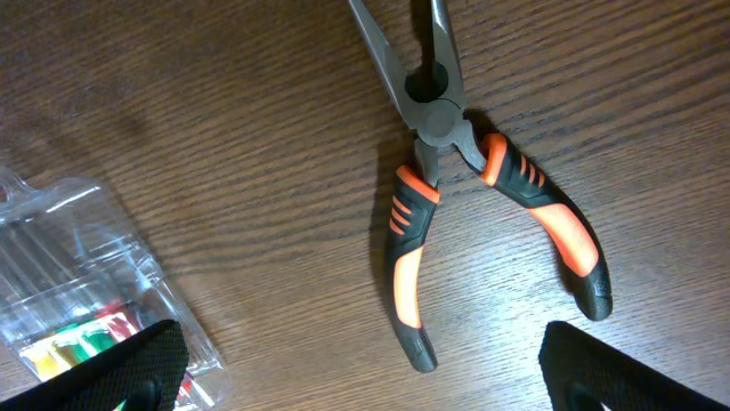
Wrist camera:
In which direction and by how much should the end effector translate sideways to align with the pliers? (Unit: centimeters) Format: JSON Count right as positive. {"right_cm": 4.9}
Distance from the jaw tips to the pliers along the approach axis? (Unit: centimeters) Format: JSON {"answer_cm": 5.1}
To get the pliers straight ahead of the gripper, up or down in its camera view? Format: JSON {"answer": "up"}
